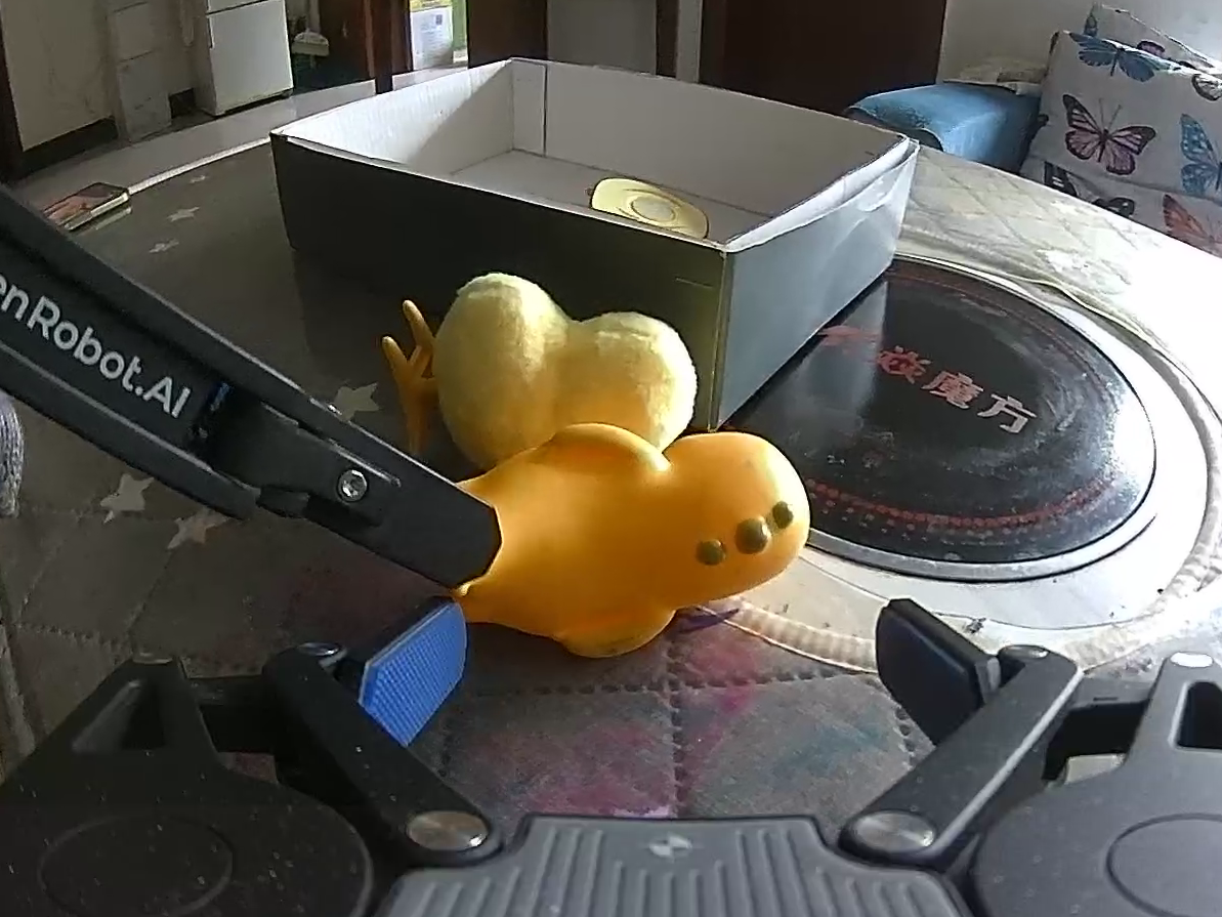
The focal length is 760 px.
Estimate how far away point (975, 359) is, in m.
0.32
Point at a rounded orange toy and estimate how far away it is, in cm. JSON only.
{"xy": [621, 536], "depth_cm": 17.0}
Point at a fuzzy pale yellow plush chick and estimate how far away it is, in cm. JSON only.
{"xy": [507, 369], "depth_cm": 20.6}
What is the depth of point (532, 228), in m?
0.26
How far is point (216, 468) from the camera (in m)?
0.08
